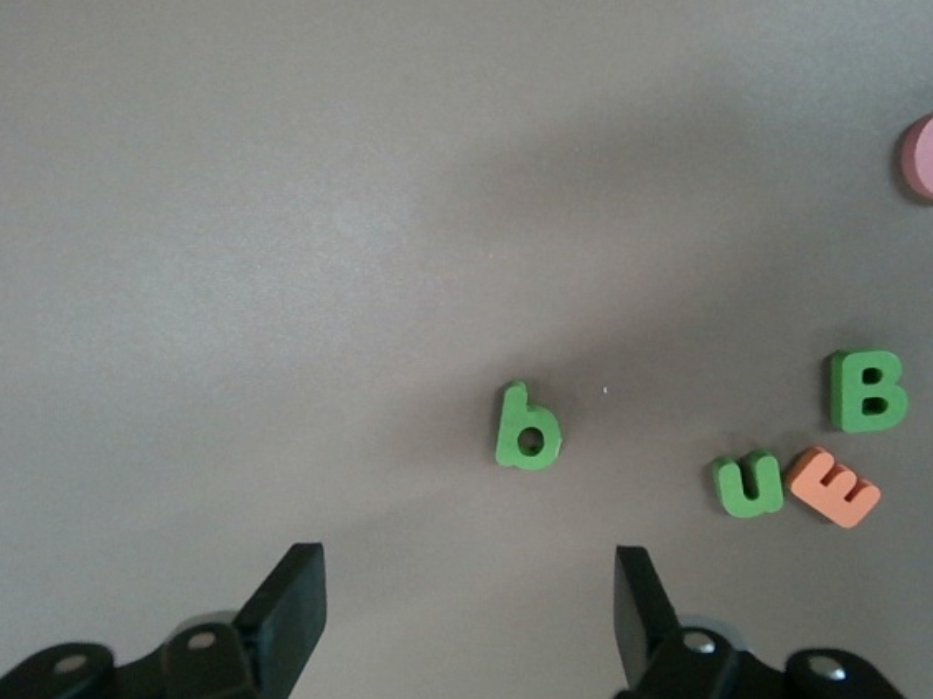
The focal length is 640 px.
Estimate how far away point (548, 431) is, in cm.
24.5
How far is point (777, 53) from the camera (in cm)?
22.2
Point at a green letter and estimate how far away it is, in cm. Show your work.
Position in the image: (529, 431)
Edge pixels: (499, 422), (560, 430)
Size in pixels = sqrt((560 - 499)^2 + (430 - 422)^2) = 62 px
Actual size: about 2.3 cm
Depth = focal length * actual size / size in pixels = 640 * 2.3 / 62 = 23.7 cm
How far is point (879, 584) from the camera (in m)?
0.264
